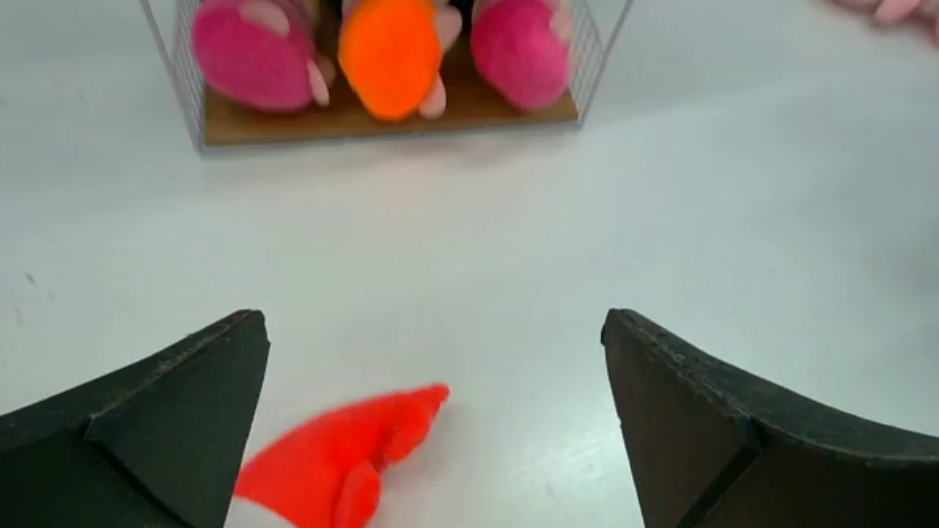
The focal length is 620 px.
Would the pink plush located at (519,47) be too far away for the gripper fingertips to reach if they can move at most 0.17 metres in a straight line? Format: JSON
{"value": true}
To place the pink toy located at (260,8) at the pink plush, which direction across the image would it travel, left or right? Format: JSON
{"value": "right"}
